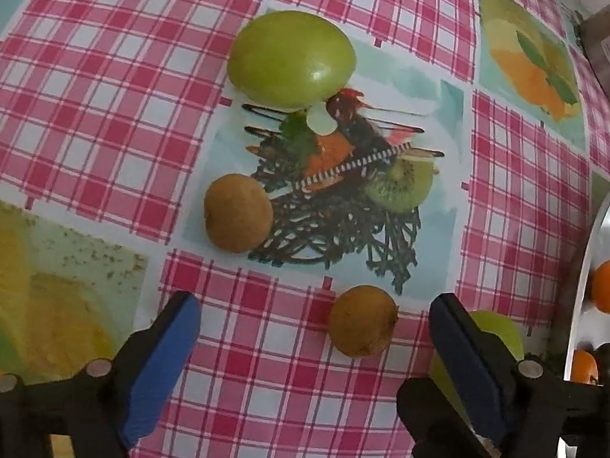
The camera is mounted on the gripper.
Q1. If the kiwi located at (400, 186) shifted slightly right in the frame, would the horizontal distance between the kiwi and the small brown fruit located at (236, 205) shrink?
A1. No.

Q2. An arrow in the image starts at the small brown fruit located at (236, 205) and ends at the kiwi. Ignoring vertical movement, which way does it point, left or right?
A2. Right.

